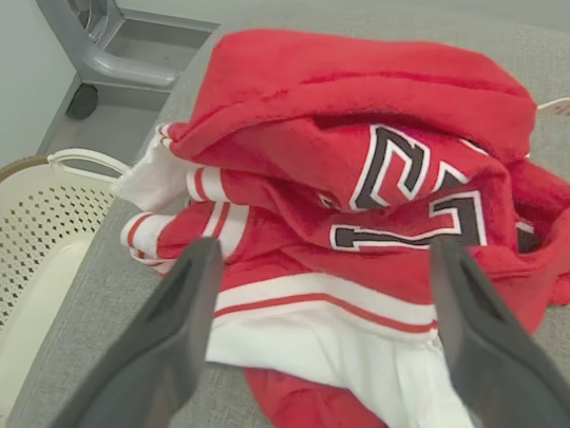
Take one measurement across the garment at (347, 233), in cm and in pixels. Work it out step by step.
Real size ~ 15.4 cm
Opposite edges: (280, 371), (441, 45)
Size in pixels = sqrt((441 - 280)**2 + (371 - 45)**2) = 364 px
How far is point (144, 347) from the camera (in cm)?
7.7
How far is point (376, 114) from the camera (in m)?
0.18
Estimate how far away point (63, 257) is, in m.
0.65
